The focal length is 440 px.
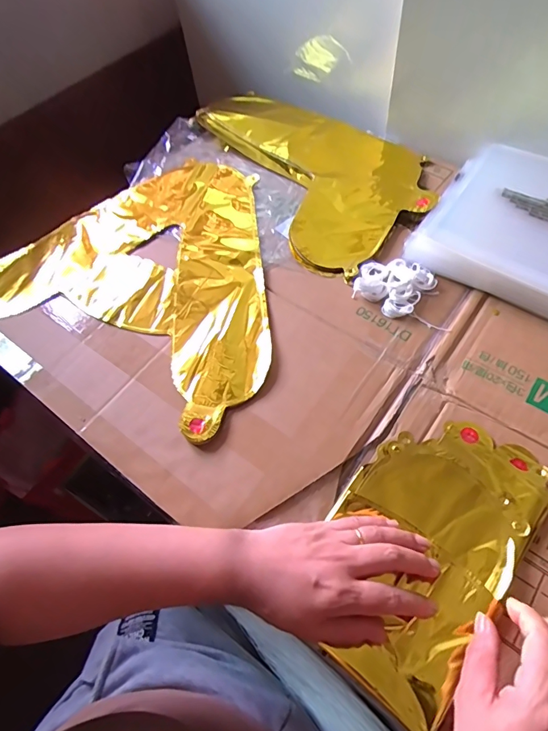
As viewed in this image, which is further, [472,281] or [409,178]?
[409,178]

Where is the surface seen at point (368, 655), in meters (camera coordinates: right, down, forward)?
(0.071, 0.219, 0.331)

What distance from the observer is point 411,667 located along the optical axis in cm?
32.0

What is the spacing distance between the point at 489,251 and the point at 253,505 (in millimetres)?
376

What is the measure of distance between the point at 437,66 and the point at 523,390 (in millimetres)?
429

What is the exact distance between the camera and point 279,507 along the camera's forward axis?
38.9cm

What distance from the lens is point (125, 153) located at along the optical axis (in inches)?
36.64

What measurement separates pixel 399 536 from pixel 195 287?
354 millimetres

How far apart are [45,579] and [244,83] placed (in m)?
0.991

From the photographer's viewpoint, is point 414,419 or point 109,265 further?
point 109,265

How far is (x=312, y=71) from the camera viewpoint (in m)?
0.826

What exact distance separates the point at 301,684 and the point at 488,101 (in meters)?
0.756

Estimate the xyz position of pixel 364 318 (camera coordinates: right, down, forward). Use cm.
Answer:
(10.0, -5.3, 48.6)

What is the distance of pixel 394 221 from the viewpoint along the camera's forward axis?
1.813 ft

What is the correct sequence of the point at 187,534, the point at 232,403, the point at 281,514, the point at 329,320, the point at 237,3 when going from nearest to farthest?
1. the point at 187,534
2. the point at 281,514
3. the point at 232,403
4. the point at 329,320
5. the point at 237,3

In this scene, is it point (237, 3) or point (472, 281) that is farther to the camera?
point (237, 3)

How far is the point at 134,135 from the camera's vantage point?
90.6cm

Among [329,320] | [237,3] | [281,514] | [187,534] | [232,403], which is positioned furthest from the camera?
[237,3]

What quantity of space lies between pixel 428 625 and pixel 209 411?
0.846 ft

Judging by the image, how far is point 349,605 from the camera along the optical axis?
309mm

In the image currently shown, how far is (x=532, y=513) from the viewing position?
1.180 ft

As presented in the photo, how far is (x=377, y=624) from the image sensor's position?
13.11 inches

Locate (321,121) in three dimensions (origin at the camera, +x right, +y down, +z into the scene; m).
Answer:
(0.077, -0.396, 0.713)
